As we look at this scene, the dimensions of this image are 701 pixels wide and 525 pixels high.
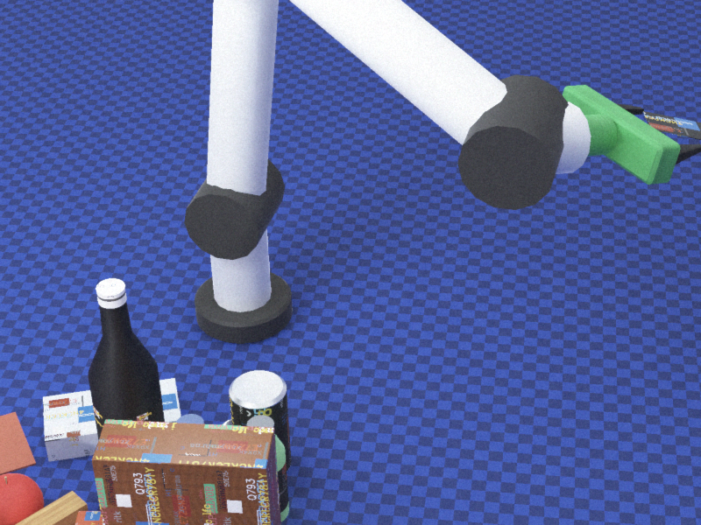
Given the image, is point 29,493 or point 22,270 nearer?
point 29,493

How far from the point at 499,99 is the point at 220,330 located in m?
0.595

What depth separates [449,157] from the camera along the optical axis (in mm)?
2309

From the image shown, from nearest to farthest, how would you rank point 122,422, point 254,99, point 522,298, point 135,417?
point 122,422
point 135,417
point 254,99
point 522,298

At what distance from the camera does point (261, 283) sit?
6.341 ft

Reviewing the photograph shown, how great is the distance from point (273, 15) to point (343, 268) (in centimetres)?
48.1

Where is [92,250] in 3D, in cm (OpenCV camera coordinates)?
(-37.1, -1.7, 212.6)

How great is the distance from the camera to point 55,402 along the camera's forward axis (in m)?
1.806

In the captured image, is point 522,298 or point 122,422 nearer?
point 122,422

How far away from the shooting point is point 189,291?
2.041 metres

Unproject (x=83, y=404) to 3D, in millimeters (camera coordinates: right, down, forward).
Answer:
(-325, 173, 1801)

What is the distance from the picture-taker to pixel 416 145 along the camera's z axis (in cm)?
233.9

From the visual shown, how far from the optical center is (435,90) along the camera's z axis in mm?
1522

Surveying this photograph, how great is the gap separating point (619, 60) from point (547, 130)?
3.698 feet

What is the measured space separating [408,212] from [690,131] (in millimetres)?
607

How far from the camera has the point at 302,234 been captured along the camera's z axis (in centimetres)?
214.8

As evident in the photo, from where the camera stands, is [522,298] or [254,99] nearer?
[254,99]

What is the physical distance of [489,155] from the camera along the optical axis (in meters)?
1.480

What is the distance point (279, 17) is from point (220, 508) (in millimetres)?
1429

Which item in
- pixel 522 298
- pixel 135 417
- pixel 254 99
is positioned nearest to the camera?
pixel 135 417

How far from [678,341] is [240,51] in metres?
0.691

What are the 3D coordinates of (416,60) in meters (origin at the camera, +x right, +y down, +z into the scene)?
(0.068, -0.209, 1.530)

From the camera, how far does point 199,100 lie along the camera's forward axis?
247.2 cm
